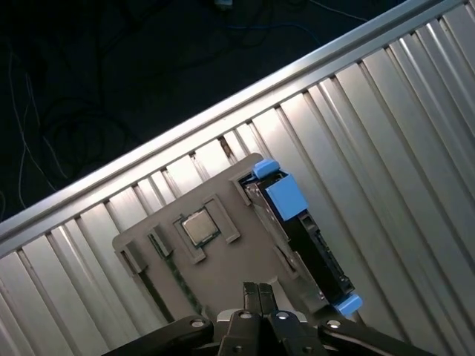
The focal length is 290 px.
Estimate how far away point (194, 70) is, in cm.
117.9
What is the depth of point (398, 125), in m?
0.37
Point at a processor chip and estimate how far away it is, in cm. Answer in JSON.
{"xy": [198, 225], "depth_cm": 34.1}
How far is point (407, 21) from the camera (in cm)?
36.8
